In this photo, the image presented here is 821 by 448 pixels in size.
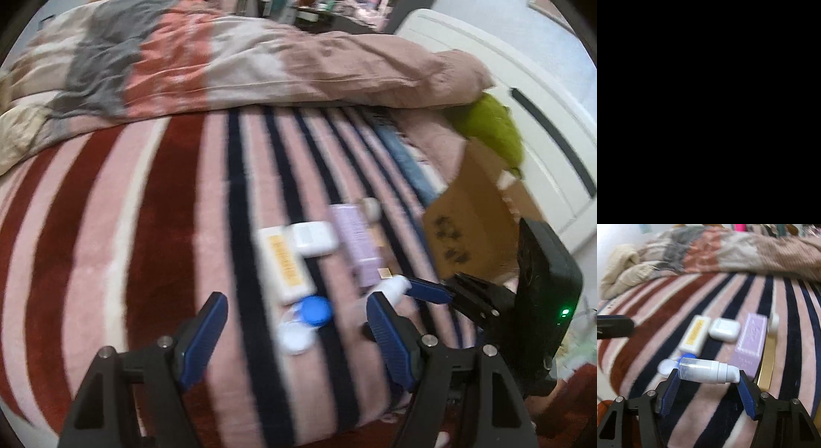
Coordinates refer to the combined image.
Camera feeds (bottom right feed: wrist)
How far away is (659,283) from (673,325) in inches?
11.71

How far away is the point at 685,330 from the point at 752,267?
335 mm

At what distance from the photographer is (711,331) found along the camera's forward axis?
0.195m

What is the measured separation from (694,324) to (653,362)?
0.328 ft

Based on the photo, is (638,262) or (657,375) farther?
(638,262)

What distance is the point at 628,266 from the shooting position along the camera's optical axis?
450 millimetres

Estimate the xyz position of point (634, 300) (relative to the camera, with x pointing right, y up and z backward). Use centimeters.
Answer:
(-29.4, 14.6, -36.9)

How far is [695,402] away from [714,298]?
23.0 cm

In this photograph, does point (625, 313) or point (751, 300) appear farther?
point (625, 313)

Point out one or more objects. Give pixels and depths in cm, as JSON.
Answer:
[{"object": "striped blanket", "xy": [772, 294], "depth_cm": 26.6}, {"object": "white pump bottle", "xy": [707, 371], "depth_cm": 10.1}, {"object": "earbud case", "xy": [724, 330], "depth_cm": 18.6}, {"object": "lilac box", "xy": [751, 342], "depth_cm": 14.9}]

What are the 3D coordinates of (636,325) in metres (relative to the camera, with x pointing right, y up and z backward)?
(-0.185, 0.029, -0.254)

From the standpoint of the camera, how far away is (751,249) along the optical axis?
31.5 centimetres

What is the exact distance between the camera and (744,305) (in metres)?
0.244

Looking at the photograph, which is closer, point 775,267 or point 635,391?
point 635,391

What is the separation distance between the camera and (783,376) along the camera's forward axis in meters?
0.133

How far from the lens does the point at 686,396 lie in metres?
0.138

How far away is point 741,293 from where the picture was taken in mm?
279

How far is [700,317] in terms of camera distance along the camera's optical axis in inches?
8.52
